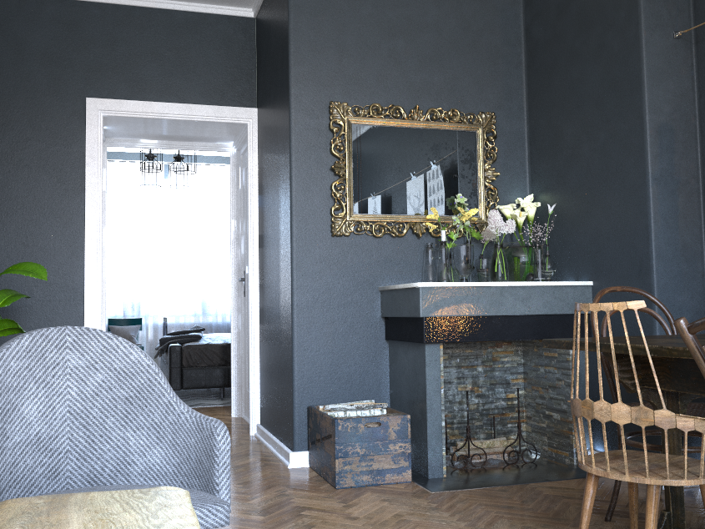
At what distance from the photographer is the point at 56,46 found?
490 cm

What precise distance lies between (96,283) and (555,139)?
302 cm

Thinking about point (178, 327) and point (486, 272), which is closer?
point (486, 272)

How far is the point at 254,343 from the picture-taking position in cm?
511

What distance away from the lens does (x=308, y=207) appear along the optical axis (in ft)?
13.6

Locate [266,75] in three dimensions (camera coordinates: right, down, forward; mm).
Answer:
(-566, -1246, 4870)

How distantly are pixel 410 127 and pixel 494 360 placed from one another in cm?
146

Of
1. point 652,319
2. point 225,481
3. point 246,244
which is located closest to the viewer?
point 225,481

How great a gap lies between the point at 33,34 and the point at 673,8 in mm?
3888

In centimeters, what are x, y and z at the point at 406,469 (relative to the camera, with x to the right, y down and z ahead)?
(26, 99, 359)

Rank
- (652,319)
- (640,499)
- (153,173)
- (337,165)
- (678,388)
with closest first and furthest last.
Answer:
(678,388) → (640,499) → (652,319) → (337,165) → (153,173)

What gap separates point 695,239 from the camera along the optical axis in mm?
3545

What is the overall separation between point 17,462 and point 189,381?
4.97 m

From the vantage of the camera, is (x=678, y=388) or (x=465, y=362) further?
(x=465, y=362)

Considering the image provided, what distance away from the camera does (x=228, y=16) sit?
17.2 ft

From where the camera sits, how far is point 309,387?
4079 millimetres

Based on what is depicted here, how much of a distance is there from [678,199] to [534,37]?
151 centimetres

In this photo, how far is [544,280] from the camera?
4.07m

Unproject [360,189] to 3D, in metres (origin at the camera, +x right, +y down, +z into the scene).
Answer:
(0.05, -0.43, 4.22)

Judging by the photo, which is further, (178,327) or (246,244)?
(178,327)

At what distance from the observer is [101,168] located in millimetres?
4920

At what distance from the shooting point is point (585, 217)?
399 centimetres

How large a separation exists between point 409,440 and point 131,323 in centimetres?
634
